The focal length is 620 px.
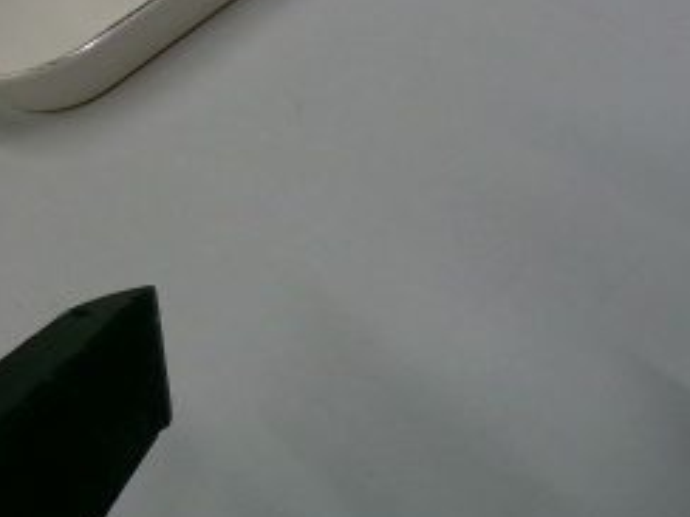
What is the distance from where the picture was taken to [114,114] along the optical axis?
0.593 ft

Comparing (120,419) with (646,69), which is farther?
(646,69)

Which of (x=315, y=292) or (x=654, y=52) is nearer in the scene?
(x=315, y=292)

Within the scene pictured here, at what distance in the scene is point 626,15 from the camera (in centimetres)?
16.5

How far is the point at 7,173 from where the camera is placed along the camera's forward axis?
0.575 ft

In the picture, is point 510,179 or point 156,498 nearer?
point 156,498

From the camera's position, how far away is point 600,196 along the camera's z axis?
0.440 ft

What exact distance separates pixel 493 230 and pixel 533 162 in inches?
0.87

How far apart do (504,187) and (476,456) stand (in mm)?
63

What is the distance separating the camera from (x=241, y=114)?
171mm

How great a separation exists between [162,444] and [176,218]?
56 mm

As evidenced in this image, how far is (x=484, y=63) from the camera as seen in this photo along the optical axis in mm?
165

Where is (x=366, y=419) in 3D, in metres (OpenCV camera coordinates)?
(0.004, 0.031, 0.117)

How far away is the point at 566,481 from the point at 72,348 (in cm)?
8.1

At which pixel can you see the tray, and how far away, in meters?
(77, 63), 0.171 meters

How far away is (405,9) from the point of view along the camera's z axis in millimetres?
184

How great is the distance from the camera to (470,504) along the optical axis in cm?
10.5

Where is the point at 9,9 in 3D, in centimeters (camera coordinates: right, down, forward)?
(-11.2, -8.4, 21.9)
